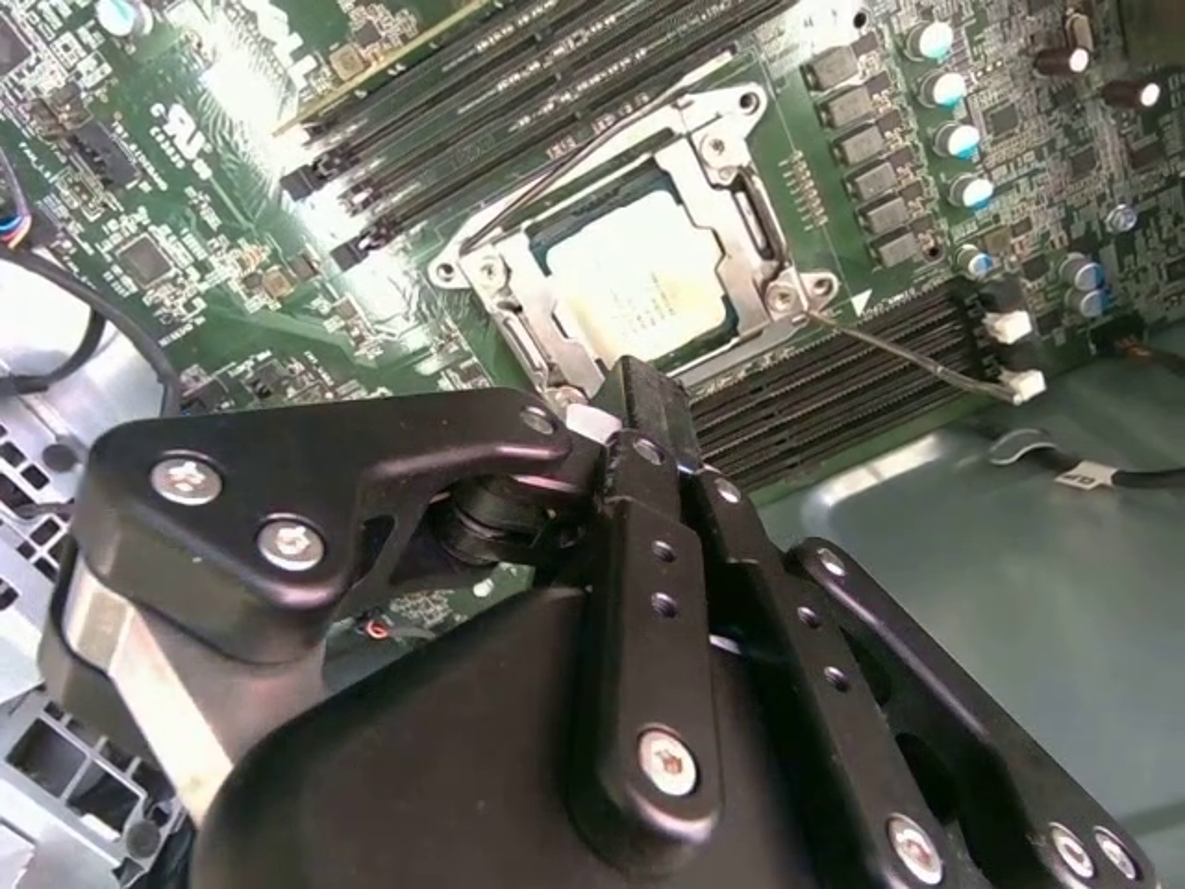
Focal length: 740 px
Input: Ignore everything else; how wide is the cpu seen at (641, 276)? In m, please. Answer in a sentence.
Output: A gripper closing on the cpu seen at (641, 276) needs an opening of about 0.049 metres.
